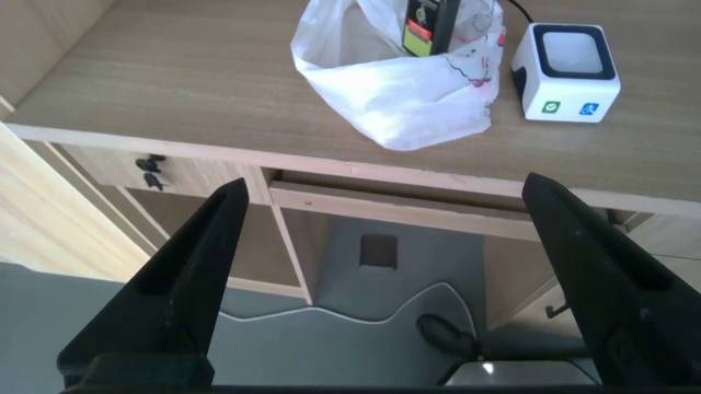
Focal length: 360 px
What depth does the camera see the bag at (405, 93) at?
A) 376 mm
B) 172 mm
A

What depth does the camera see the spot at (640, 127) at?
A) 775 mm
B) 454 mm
B

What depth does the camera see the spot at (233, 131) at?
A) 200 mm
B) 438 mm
B

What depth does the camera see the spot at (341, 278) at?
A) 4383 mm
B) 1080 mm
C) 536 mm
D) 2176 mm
B

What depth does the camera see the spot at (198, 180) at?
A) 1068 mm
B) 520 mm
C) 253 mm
B

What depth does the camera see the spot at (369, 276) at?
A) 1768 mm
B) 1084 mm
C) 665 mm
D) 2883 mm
B

